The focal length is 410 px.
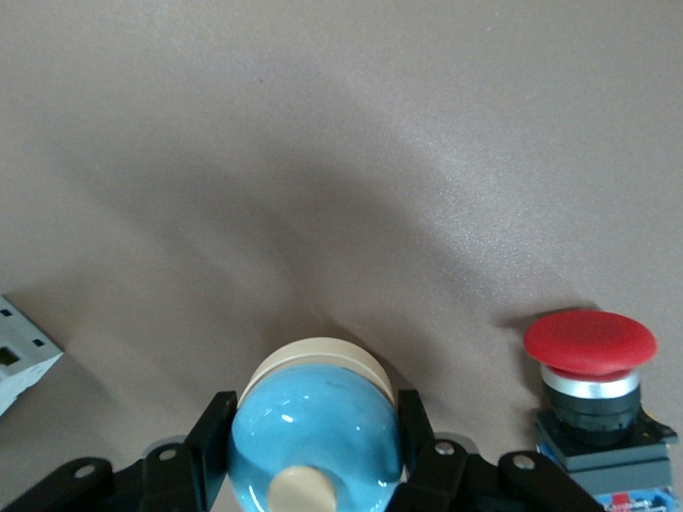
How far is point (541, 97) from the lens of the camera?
0.464 feet

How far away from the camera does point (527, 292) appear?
152 mm

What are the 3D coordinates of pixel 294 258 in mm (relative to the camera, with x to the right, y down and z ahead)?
(-19, 0, 156)

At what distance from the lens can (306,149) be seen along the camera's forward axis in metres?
0.150

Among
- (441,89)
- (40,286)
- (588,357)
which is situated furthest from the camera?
(40,286)

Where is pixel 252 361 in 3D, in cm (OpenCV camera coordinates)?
(-3.6, 4.1, 16.4)

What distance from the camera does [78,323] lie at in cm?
16.7

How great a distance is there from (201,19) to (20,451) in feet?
0.639

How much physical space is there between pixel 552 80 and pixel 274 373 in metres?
0.136

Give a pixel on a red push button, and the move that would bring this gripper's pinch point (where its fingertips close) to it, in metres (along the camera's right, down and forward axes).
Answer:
(592, 368), offset (0.085, -0.027, -0.042)

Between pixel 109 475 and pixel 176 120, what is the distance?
0.383 feet

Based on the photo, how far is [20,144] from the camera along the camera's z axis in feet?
0.516

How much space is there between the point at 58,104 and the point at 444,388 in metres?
0.183

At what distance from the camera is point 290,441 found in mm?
118

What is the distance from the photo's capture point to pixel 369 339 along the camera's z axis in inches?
6.25

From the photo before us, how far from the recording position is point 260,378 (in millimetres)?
140

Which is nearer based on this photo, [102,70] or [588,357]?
[588,357]

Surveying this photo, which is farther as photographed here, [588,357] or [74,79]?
[74,79]
